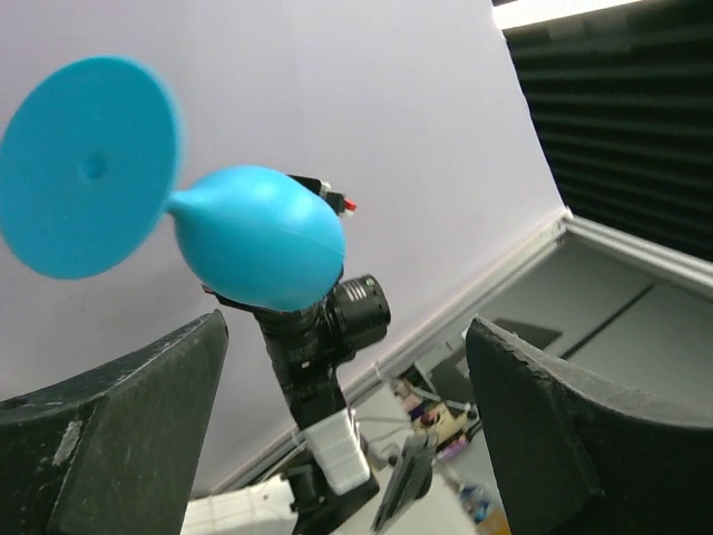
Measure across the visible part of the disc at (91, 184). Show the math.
True size ≈ 9.2 cm
Edge pixels: (91, 58), (91, 274)
Size in the image = 274 - 58 = 216 px
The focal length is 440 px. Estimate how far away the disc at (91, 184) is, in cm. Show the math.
Depth = focal length × true size / size in the image = 440 × 9.2 / 216 = 18.7 cm
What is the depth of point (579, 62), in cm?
282.3
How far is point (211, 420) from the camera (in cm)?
79.6
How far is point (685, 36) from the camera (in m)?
2.186
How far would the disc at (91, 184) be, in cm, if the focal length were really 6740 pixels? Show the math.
Depth = focal length × true size / size in the image = 6740 × 9.2 / 216 = 287.1 cm
